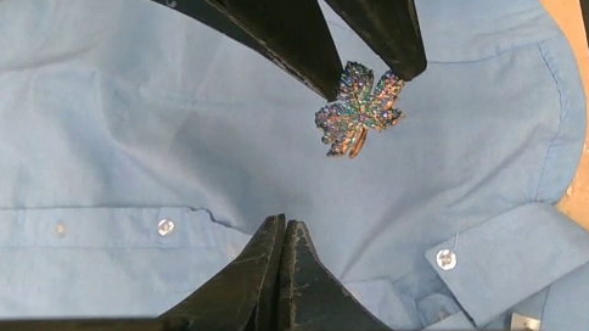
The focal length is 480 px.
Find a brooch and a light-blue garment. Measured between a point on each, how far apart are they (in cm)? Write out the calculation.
Brooch: at (362, 107), depth ≈ 17.0 cm
Light-blue garment: at (87, 117), depth ≈ 35.7 cm
Difference in the image plane ≈ 18.8 cm
Depth difference = 35.7 − 17.0 = 18.7 cm
Total distance = √(difference in the image plane² + depth difference²) = √(18.8² + 18.7²) = 26.5 cm
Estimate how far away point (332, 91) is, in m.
0.18
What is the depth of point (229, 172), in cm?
32.8
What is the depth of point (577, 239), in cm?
27.3
